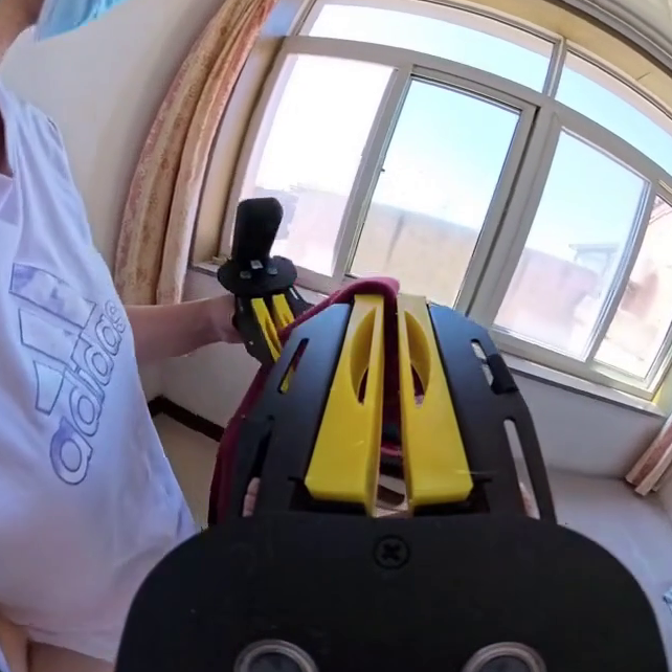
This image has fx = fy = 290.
The range from the camera to pixel 630,523 is 0.8 m.
The Euclidean distance from pixel 308,141 to pixel 630,523 measures 2.6 m.
Between pixel 308,141 and pixel 247,266, the nearer to the camera turns out to be pixel 247,266.
Straight-line distance, pixel 315,164 to pixel 476,274: 1.0 m.
Pixel 476,274 is at a depth of 1.2 m.
Measured from the camera, pixel 654,319 is 1.0 m away.
The 3D distance between pixel 654,319 and pixel 247,266 comes to 2.1 m.
Relative to the camera, pixel 287,98 sits at a depth of 1.3 m.
